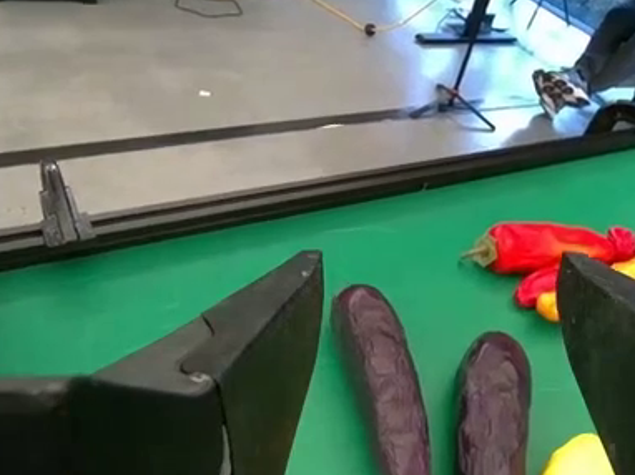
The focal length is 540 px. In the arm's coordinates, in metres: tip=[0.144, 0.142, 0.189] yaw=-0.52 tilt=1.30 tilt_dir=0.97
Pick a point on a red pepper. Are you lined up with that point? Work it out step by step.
Red pepper: pixel (521, 248)
Going straight down, the gripper lands: below the image
Offset right in the image: about 0.140 m
Offset up in the image: about 0.221 m
Image right, in the arm's axes = (cos(yaw), sin(yaw)) = (cos(-0.52), sin(-0.52)) = (0.868, -0.497)
Image up, in the arm's axes = (-sin(yaw), cos(yaw)) = (0.497, 0.868)
Move = offset right * image right + offset up * image up = 0.140 * (0.868, -0.497) + 0.221 * (0.497, 0.868) = (0.231, 0.122) m
Target = tip + move = (0.144, 0.142) + (0.231, 0.122) = (0.375, 0.264) m
Length of the move = sqrt(0.231^2 + 0.122^2) = 0.261 m
Lined up (within 0.02 m)? 0.261 >= 0.02, so no
